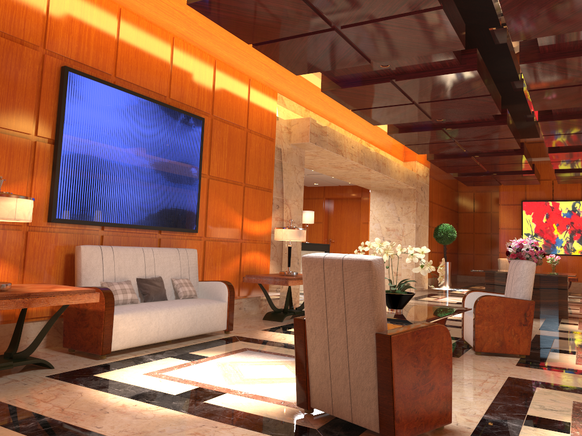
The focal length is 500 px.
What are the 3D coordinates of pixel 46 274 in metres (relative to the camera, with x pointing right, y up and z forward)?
(-2.20, -0.69, 4.52)

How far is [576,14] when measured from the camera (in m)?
4.73

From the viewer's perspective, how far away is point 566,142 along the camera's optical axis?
9840 mm

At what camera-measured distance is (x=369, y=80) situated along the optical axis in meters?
6.96

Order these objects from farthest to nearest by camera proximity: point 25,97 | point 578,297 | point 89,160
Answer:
point 578,297
point 89,160
point 25,97

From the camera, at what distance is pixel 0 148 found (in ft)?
13.7

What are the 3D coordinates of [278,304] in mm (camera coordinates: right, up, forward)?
(-195, -1696, 8040)

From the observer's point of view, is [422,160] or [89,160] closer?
[89,160]

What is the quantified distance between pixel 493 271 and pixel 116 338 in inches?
263

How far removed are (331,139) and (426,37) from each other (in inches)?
148

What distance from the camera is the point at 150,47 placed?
18.6ft

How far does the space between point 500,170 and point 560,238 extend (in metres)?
4.39

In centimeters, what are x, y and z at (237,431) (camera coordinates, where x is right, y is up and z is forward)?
(-28, -125, 268)

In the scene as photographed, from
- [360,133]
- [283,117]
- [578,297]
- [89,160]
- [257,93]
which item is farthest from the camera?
[578,297]

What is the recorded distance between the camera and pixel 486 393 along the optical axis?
12.0 ft

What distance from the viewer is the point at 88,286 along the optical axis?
431 centimetres

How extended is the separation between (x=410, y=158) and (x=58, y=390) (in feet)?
38.4

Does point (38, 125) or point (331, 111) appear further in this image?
point (331, 111)

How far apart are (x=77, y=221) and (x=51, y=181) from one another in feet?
1.44

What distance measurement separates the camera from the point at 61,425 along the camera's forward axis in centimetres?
267

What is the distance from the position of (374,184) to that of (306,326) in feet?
33.7

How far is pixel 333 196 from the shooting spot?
1621 cm

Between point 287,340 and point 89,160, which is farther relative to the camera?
point 287,340
